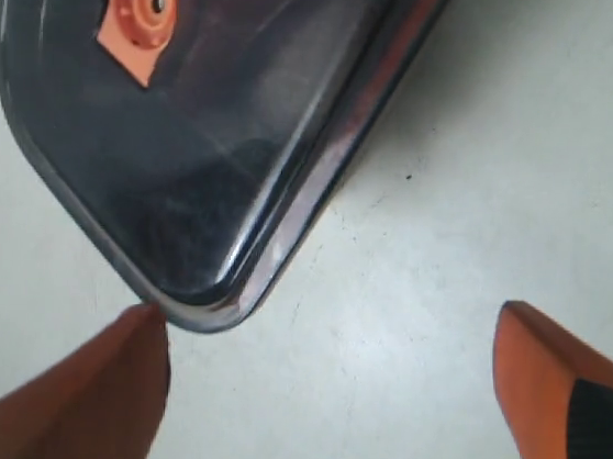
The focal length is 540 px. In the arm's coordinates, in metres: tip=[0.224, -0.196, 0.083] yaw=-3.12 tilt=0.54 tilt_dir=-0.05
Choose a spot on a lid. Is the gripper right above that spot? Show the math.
Lid: at (178, 93)
Going straight down, the gripper lands at: (463, 219)
Error right in the image ≈ -0.069 m
Error up in the image ≈ 0.048 m
Image right, in the arm's axes = (cos(yaw), sin(yaw)) = (cos(-3.12), sin(-3.12)) = (-1.000, -0.022)
Image up, in the arm's axes = (-sin(yaw), cos(yaw)) = (0.022, -1.000)
Move = error right * image right + error up * image up = -0.069 * (-1.000, -0.022) + 0.048 * (0.022, -1.000) = (0.070, -0.046) m
Target = tip + move = (0.224, -0.196) + (0.070, -0.046) = (0.294, -0.242) m
Length of the move = sqrt(0.070^2 + (-0.046)^2) = 0.084 m
Lined up (within 0.02 m)? 0.084 >= 0.02, so no
